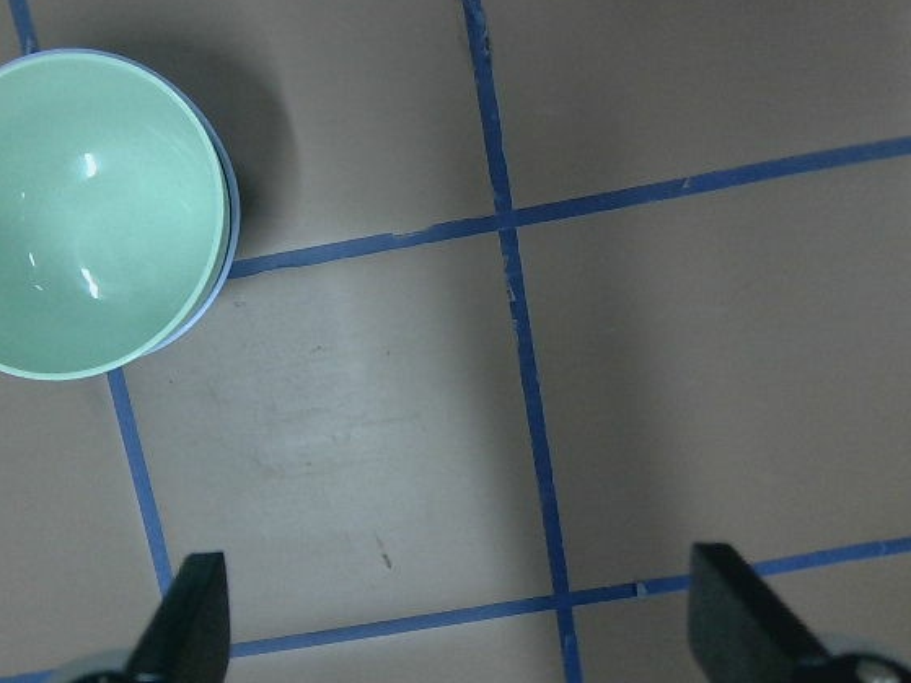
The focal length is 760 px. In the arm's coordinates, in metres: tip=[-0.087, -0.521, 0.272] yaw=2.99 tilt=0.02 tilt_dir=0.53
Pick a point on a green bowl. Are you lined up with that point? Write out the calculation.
Green bowl: at (72, 198)
Where the gripper would land: (428, 331)
Error right in the picture ≈ -0.194 m
Error up in the picture ≈ 0.081 m
Picture right, in the arm's axes = (cos(yaw), sin(yaw)) = (cos(2.99), sin(2.99)) = (-0.989, 0.151)
Picture up, in the arm's axes = (-sin(yaw), cos(yaw)) = (-0.151, -0.989)
Move = error right × picture right + error up × picture up = -0.194 × (-0.989, 0.151) + 0.081 × (-0.151, -0.989) = (0.180, -0.109) m
Target = tip + move = (-0.087, -0.521) + (0.180, -0.109) = (0.093, -0.630) m
Length of the move = √(0.180² + (-0.109)²) = 0.210 m
Lined up (within 0.02 m)? 0.210 ≥ 0.02, so no
